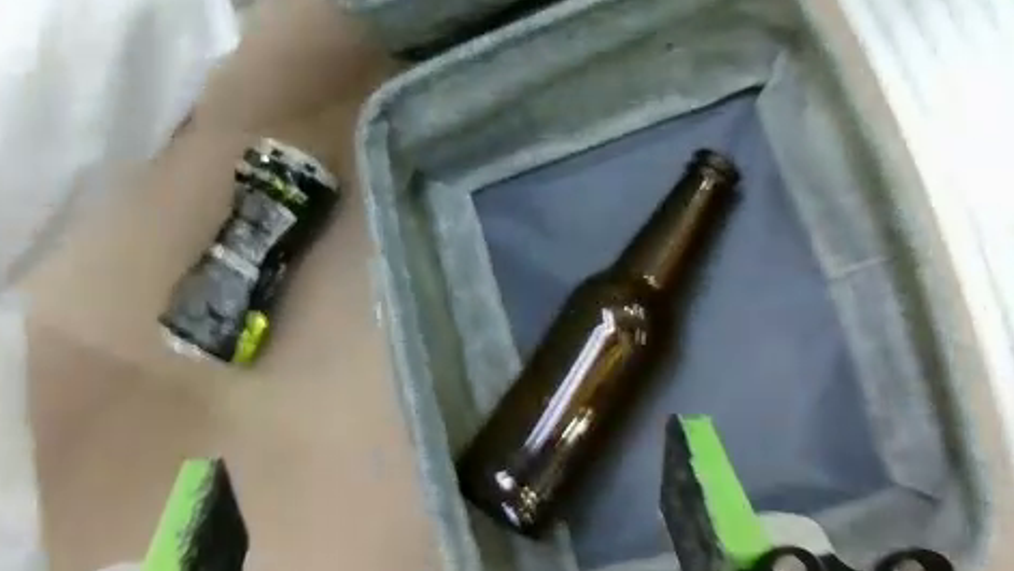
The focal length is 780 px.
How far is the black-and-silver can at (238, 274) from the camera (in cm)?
43.0
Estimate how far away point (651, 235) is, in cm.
33.8
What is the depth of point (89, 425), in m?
0.503
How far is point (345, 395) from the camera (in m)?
0.429
